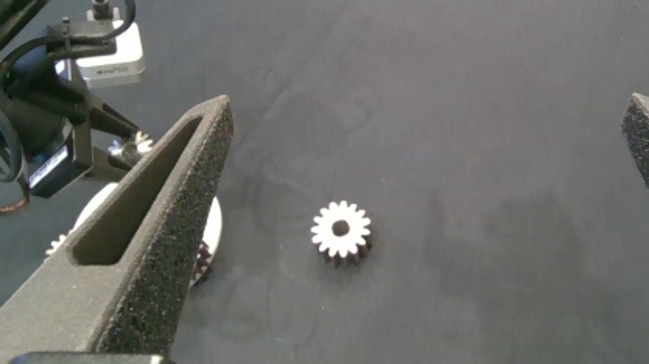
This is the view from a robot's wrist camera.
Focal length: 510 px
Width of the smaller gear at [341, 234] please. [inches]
About 2.0 inches
